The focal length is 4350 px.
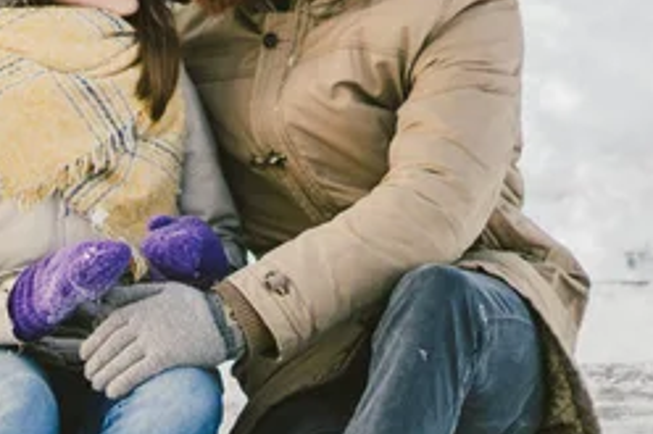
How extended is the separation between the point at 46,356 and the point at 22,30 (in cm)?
57

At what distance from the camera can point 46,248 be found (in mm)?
7616

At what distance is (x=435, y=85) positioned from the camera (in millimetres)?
7640

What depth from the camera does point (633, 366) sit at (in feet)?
29.2

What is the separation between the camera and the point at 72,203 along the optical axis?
7.60 meters

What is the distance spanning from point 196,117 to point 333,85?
11.6 inches

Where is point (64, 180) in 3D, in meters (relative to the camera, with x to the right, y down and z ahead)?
(-0.45, -0.06, 7.53)

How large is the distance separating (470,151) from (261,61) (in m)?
0.59

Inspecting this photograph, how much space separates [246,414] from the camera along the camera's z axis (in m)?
7.56

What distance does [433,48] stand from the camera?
303 inches

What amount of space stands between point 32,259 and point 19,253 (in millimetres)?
29

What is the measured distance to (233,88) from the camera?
26.3 feet

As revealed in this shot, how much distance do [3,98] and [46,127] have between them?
9cm

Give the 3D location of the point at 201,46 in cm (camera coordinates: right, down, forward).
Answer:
(-24, -32, 818)

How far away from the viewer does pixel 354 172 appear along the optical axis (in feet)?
25.8

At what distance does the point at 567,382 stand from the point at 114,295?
2.72 ft

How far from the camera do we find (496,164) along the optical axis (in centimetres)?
760

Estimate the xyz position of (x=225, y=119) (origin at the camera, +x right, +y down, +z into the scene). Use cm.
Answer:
(-19, -18, 803)
